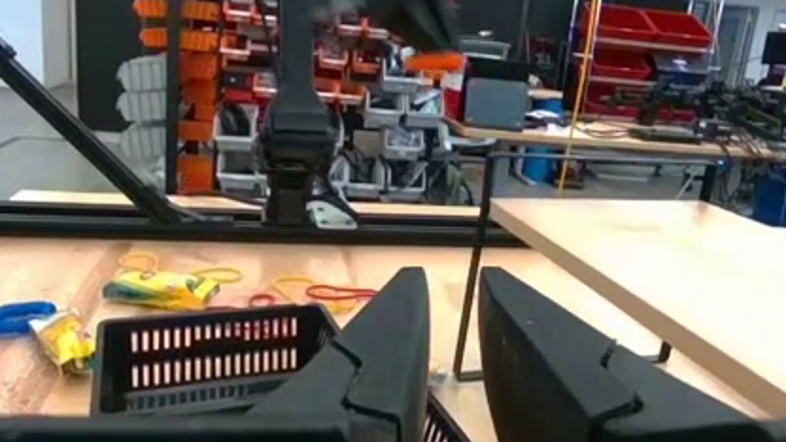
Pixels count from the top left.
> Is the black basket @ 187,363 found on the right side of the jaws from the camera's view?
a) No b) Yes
a
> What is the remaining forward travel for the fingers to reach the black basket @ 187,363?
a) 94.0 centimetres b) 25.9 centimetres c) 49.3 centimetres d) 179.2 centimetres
b
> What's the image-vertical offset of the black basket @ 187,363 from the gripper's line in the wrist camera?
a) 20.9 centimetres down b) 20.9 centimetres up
a
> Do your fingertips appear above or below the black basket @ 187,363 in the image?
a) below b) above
b
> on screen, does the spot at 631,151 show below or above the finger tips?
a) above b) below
a
